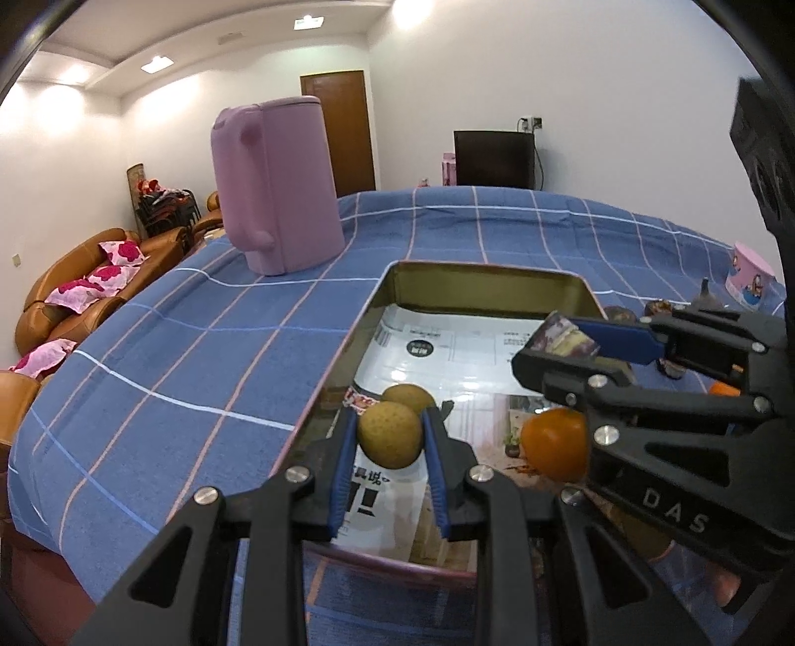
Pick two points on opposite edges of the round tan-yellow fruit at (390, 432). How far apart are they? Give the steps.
Physical span ≈ 2.6 cm
Endpoints: (390, 401), (390, 469)
Apparent span = 469 − 401 = 68 px
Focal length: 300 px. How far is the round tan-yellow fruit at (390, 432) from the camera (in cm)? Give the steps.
Distance = focal length × physical span ÷ apparent span = 300 × 2.6 ÷ 68 = 11.5 cm
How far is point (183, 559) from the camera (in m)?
0.04
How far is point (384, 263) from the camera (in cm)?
33.9
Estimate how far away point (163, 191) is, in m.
2.66
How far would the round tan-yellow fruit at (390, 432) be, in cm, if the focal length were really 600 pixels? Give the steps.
Distance = focal length × physical span ÷ apparent span = 600 × 2.6 ÷ 68 = 22.9 cm
